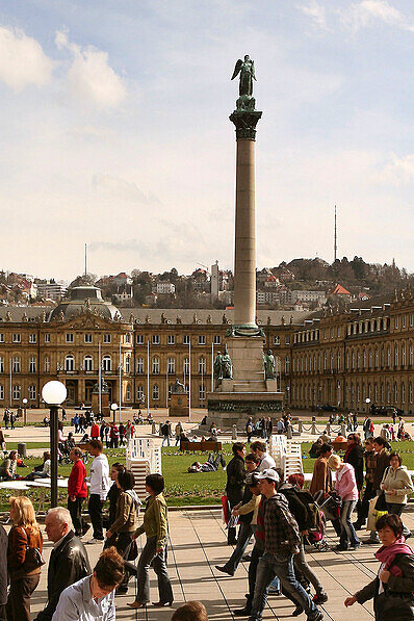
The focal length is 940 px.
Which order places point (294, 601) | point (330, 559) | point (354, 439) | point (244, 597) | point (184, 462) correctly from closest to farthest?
point (294, 601) → point (244, 597) → point (330, 559) → point (354, 439) → point (184, 462)

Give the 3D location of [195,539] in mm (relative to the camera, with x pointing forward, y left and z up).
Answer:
(16959, 220, -4183)

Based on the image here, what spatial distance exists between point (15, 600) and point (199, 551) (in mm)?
6813

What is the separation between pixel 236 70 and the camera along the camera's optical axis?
5288 centimetres

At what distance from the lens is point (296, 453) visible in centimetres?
2659

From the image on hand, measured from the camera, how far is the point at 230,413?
172ft

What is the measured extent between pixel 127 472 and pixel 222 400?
40.1m

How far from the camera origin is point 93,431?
46675mm

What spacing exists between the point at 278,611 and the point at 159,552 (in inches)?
65.5

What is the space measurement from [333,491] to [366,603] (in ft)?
12.9

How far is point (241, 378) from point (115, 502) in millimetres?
41018

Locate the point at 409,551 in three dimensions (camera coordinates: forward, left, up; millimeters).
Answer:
(7707, -1699, -2032)

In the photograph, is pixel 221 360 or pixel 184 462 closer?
pixel 184 462

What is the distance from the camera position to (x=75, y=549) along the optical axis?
8.69m

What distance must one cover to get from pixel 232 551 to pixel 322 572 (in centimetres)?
223

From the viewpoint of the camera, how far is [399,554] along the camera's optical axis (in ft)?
25.3

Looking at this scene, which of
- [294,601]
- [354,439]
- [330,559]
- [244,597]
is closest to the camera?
[294,601]

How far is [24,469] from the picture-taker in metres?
31.2

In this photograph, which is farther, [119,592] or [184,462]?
[184,462]

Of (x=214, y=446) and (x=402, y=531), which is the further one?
(x=214, y=446)

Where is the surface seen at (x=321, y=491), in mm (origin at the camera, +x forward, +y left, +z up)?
(16187, -2008, -3175)

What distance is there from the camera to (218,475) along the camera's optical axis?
96.2ft

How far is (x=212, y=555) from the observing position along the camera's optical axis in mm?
15346
